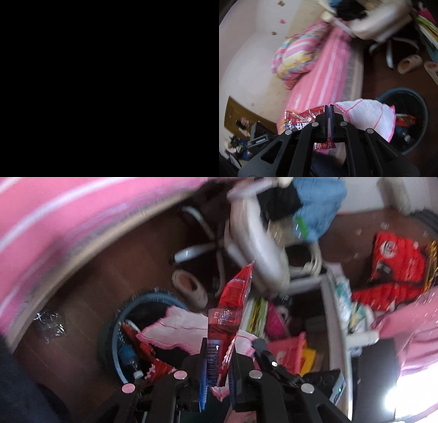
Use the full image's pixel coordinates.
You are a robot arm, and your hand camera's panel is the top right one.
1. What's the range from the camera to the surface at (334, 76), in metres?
0.494
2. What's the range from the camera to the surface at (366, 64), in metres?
0.868
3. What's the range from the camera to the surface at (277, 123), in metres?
1.469
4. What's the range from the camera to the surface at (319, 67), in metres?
0.552
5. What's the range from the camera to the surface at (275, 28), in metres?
1.515
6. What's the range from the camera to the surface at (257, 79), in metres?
1.557
